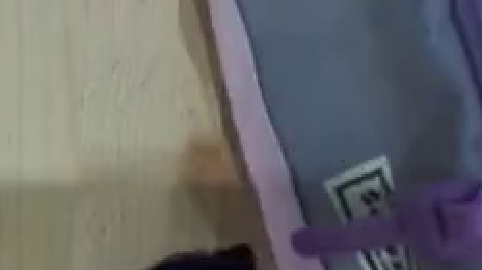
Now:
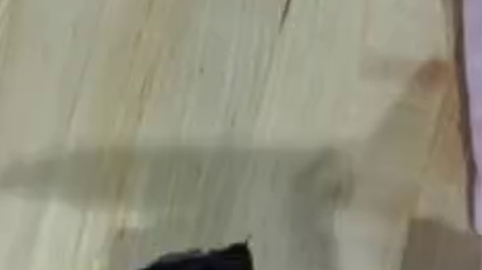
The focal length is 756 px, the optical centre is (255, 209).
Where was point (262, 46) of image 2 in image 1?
out of view
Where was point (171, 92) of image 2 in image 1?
out of view
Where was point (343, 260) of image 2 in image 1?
out of view
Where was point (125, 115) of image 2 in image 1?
out of view
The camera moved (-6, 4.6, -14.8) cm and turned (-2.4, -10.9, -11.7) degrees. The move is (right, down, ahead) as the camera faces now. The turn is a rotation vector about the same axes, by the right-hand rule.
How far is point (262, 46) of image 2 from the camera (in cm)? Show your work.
Match in image 1: out of view, so can't triangulate
Depth by eye ≈ 39.2 cm
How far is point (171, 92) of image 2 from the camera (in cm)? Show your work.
Match in image 1: out of view, so can't triangulate
Depth by eye ≈ 38.9 cm
